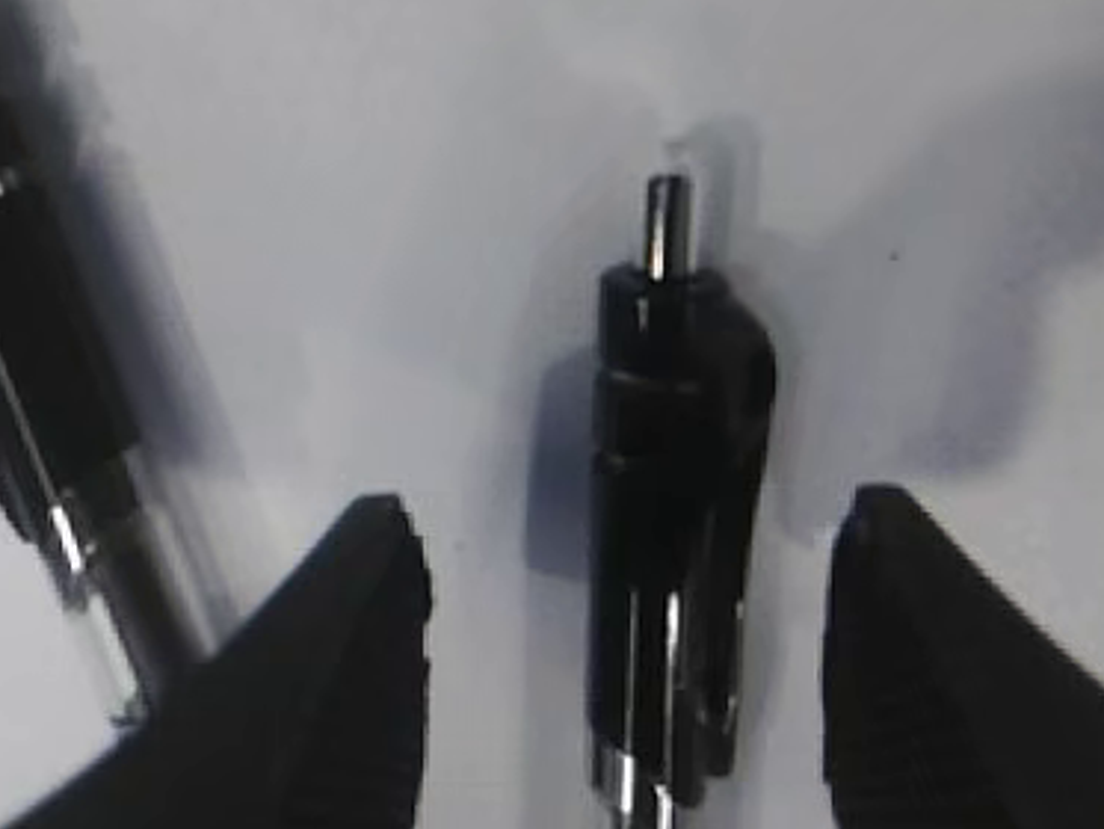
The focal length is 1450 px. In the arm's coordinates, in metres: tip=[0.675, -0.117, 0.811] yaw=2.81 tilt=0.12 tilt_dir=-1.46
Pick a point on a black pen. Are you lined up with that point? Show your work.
Black pen: at (688, 359)
Going straight down, the gripper lands at: (618, 498)
Error right in the image ~ 0.006 m
Error up in the image ~ 0.013 m
Image right, in the arm's axes = (cos(yaw), sin(yaw)) = (cos(2.81), sin(2.81)) = (-0.946, 0.326)
Image up, in the arm's axes = (-sin(yaw), cos(yaw)) = (-0.326, -0.946)
Move = error right * image right + error up * image up = 0.006 * (-0.946, 0.326) + 0.013 * (-0.326, -0.946) = (-0.010, -0.010) m
Goal = tip + move = (0.675, -0.117) + (-0.010, -0.010) = (0.665, -0.127) m
Length of the move = sqrt((-0.010)**2 + (-0.010)**2) = 0.014 m
Lined up (within 0.02 m)? 0.014 < 0.02, so yes
